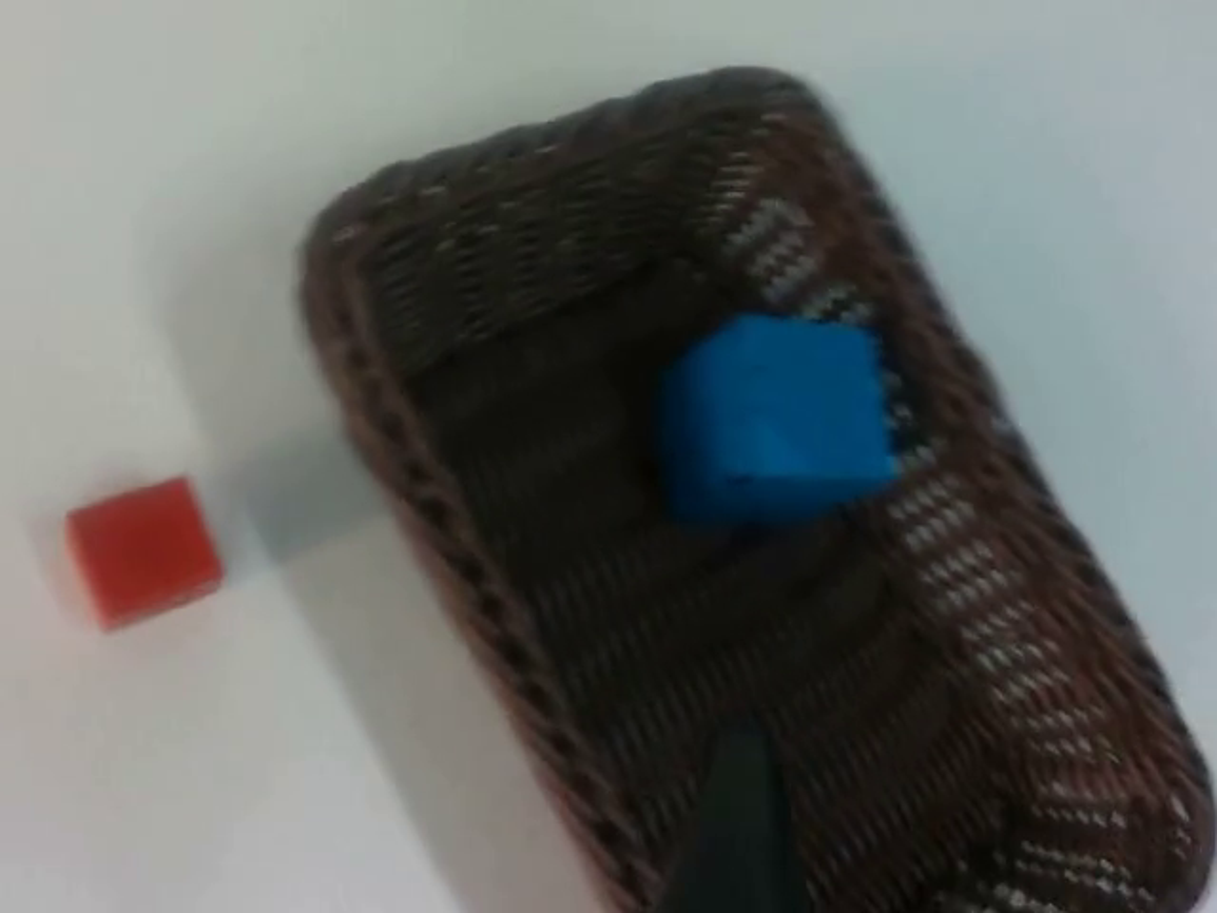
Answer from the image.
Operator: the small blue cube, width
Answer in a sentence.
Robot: In reality, the small blue cube is 2.6 inches wide.
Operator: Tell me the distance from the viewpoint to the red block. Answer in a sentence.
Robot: The image puts the red block at a depth of 11.4 inches.
